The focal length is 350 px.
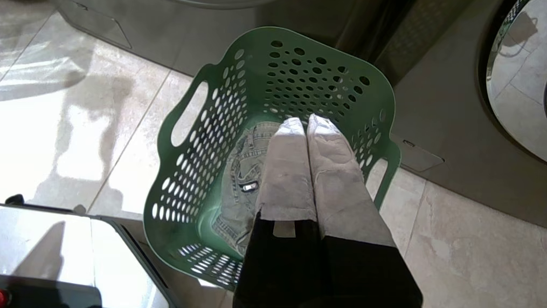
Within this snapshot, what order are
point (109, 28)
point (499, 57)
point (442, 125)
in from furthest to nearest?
point (109, 28), point (442, 125), point (499, 57)

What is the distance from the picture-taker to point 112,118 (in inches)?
32.16

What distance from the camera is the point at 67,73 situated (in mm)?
839

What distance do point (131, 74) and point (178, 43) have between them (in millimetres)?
202

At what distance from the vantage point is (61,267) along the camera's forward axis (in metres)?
0.488

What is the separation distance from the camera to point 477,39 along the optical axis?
411 millimetres

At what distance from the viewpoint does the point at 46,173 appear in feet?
2.532

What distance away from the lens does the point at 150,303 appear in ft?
1.615

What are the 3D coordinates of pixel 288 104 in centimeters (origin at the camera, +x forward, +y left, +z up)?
(76.3, -3.2, 10.9)

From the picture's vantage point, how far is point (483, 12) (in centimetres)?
37.7

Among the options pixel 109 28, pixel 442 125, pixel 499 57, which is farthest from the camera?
pixel 109 28

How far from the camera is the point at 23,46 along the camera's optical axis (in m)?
0.847

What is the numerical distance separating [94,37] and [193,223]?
541mm

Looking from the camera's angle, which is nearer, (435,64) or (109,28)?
(435,64)

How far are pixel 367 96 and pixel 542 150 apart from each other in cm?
27.3

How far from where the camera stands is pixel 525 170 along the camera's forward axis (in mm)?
617

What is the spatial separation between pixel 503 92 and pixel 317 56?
0.910 feet

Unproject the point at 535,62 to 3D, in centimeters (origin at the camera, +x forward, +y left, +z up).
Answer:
(39.3, -30.4, 10.6)

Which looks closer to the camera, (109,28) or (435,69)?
(435,69)

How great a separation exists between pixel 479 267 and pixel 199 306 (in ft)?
2.076

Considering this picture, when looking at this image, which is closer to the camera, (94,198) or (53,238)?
(53,238)

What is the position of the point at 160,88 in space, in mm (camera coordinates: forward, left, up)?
(847, 274, 160)

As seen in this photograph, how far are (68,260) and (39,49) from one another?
0.614m
